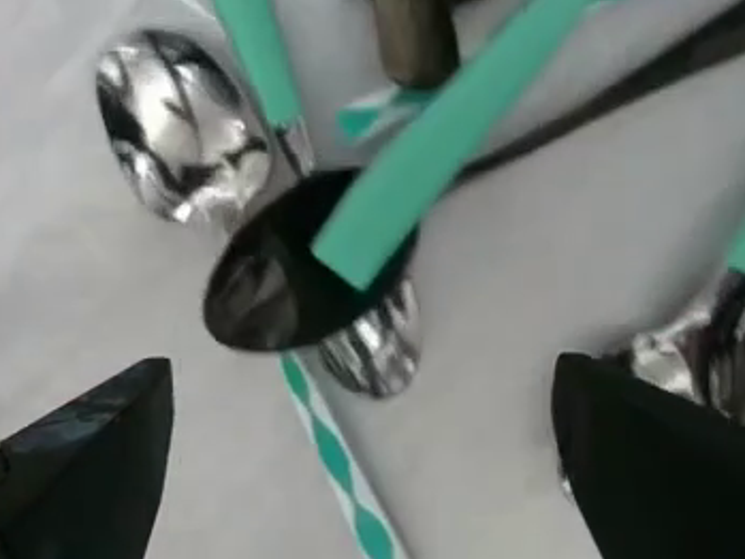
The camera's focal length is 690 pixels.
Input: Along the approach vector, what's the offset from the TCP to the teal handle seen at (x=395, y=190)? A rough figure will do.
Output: I'd say 3 in.
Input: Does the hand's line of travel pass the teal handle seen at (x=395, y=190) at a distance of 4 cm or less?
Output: Yes.
